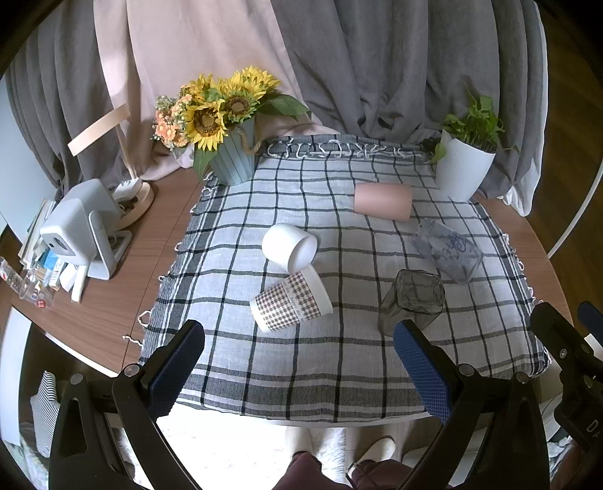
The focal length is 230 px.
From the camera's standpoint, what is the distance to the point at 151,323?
12.61 inches

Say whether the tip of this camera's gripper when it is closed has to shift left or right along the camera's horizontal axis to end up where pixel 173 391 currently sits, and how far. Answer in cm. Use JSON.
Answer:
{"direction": "left", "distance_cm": 5.0}

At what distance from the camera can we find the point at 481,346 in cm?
25.5

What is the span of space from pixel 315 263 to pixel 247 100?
317mm

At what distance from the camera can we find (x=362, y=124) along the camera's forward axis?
1.759ft

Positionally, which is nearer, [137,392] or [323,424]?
[137,392]

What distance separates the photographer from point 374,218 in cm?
43.3

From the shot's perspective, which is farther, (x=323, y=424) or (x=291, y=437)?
(x=291, y=437)

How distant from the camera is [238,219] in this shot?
45.2 centimetres

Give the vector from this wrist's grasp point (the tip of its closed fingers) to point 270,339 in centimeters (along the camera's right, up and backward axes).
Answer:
(-3.9, -8.1, -17.2)

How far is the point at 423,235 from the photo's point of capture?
0.334 m

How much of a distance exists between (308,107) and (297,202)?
1.067 feet

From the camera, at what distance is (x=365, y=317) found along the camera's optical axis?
12.34 inches

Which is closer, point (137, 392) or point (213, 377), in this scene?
point (137, 392)

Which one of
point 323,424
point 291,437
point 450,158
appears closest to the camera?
point 323,424

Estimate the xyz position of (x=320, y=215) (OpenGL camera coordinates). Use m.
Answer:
(0.043, 0.079, -0.447)

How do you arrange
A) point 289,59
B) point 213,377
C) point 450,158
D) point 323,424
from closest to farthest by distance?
1. point 323,424
2. point 213,377
3. point 450,158
4. point 289,59

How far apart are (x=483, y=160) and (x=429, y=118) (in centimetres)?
26.3

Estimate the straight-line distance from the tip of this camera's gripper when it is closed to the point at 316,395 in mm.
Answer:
186

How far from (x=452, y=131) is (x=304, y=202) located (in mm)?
367

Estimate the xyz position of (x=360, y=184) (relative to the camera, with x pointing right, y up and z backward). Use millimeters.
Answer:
(115, 133, -408)

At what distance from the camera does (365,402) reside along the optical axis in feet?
0.782

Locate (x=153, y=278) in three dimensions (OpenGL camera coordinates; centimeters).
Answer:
(-28.1, -4.5, -38.2)

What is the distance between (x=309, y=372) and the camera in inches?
10.69

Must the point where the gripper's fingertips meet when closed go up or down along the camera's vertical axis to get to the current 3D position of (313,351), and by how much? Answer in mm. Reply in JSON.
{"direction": "down", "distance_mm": 93}

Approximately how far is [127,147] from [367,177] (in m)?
0.708

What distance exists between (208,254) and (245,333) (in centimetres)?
17.0
